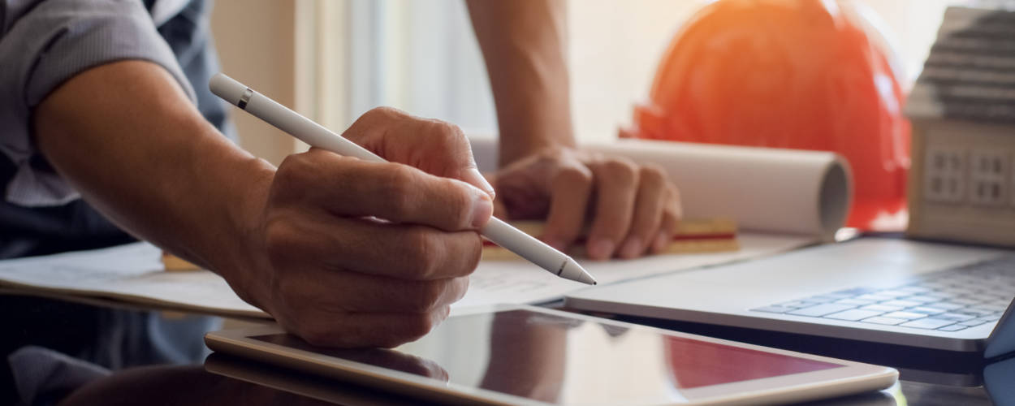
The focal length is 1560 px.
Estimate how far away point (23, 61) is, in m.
0.787
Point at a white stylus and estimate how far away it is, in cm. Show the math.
Position in the image: (360, 153)
Edge pixels: (211, 79), (595, 283)
Size in the image = √((595 − 211)² + (283 − 79)²) = 435 px
Physical size ≈ 16.3 cm
Distance from the camera = focal length × physical size ÷ size in the image = 1560 × 16.3 ÷ 435 = 58.5 cm
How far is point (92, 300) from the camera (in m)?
0.763
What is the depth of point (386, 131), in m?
0.621
